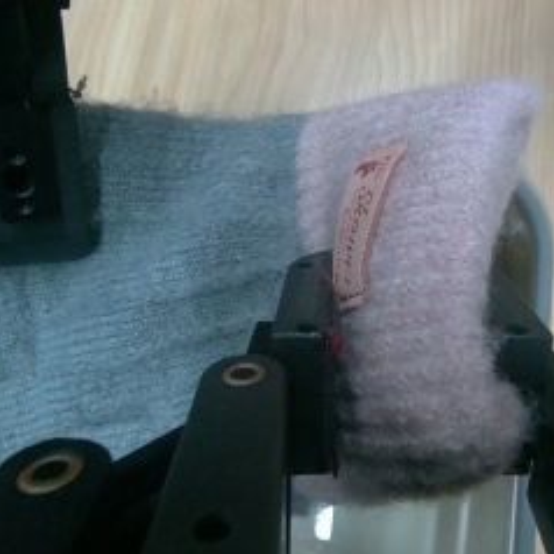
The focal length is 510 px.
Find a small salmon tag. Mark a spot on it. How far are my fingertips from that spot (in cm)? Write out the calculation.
Where the fingertips would meet: at (385, 313), depth: about 11.4 cm
Small salmon tag: at (368, 182), depth: about 9.5 cm
Forward = object depth - fingertip depth = 9.5 - 11.4 = -1.9 cm
Right of the fingertips: about -0.5 cm
Down from the fingertips: about -2.6 cm
Distance = sqrt(forward^2 + right^2 + down^2) = sqrt((-1.9)^2 + (-0.5)^2 + (-2.6)^2) = 3.3 cm
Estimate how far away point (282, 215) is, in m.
0.118
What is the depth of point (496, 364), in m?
0.076
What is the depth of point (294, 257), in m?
0.113
